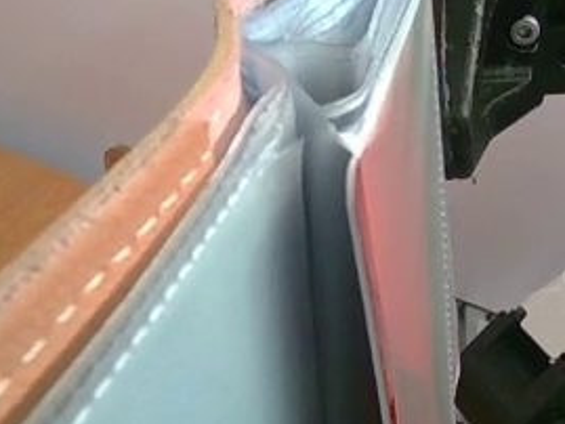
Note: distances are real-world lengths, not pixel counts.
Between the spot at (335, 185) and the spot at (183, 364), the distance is 1.0 in.
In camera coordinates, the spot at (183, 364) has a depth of 2.6 in.
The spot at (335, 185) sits 3.2 in from the camera.
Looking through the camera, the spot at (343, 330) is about 3.4 in away.
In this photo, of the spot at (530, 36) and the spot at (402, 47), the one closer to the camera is the spot at (402, 47).
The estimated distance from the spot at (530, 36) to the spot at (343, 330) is 5.0 in.
